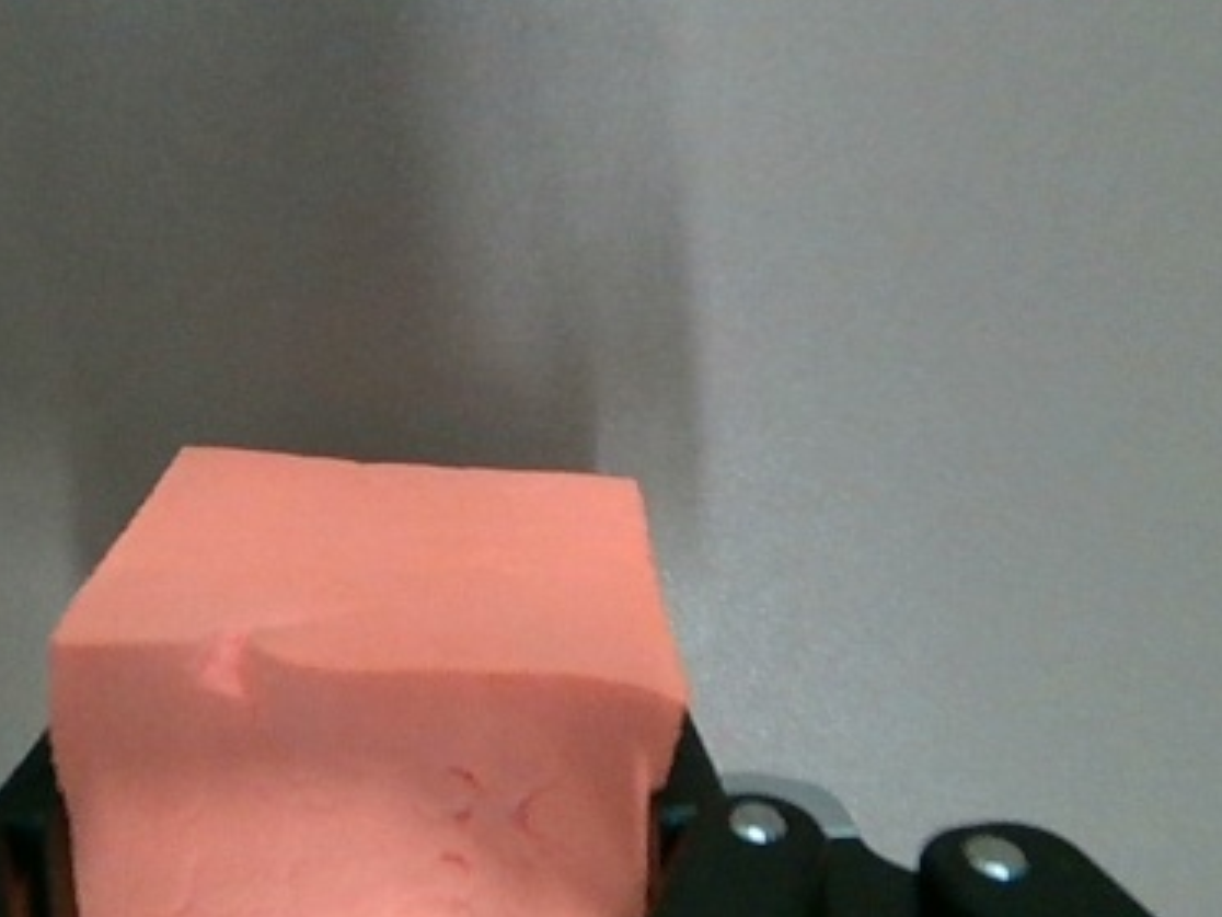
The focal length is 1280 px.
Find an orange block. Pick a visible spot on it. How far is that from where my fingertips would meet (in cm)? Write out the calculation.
Where the fingertips would meet: at (384, 734), depth ≈ 16.4 cm
Orange block: at (369, 701), depth ≈ 12.2 cm
Ahead = object depth − fingertip depth = 12.2 − 16.4 = -4.2 cm
Right of the fingertips ≈ 0.1 cm
Down from the fingertips ≈ -1.8 cm
Total distance = √(ahead² + right² + down²) = √((-4.2)² + 0.1² + (-1.8)²) = 4.6 cm
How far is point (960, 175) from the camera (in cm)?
18.0
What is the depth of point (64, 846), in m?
0.123
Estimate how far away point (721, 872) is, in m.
0.110
